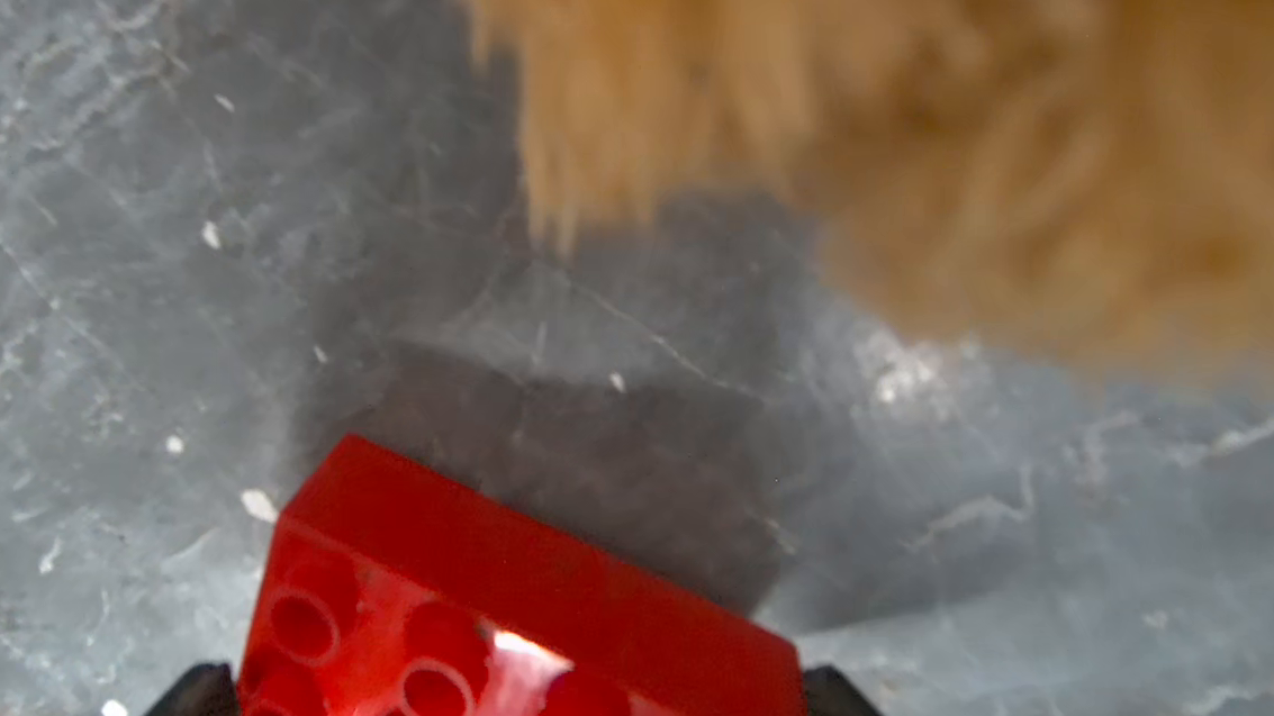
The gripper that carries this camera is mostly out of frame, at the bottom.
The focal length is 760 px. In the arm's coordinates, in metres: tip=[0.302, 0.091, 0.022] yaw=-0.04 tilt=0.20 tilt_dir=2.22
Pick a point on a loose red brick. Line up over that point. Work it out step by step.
Loose red brick: at (534, 585)
Going straight down, the gripper lands at: (533, 701)
Gap right in the picture ≈ 0.000 m
Gap up in the picture ≈ 0.015 m
Picture right, in the arm's axes = (cos(yaw), sin(yaw)) = (cos(-0.04), sin(-0.04)) = (0.999, -0.040)
Picture up, in the arm's axes = (-sin(yaw), cos(yaw)) = (0.040, 0.999)
Move = gap right × picture right + gap up × picture up = 0.000 × (0.999, -0.040) + 0.015 × (0.040, 0.999) = (0.001, 0.015) m
Goal = tip + move = (0.302, 0.091) + (0.001, 0.015) = (0.303, 0.106) m
Distance to move = √(0.001² + 0.015²) = 0.015 m
Lined up before moving (within 0.02 m)? 0.015 < 0.02, so yes
